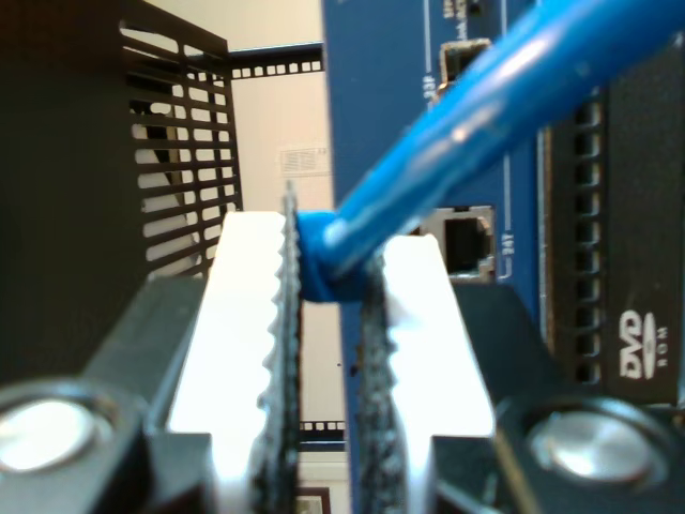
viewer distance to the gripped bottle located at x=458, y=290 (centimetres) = Not visible
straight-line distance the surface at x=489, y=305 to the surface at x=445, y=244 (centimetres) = 5.5
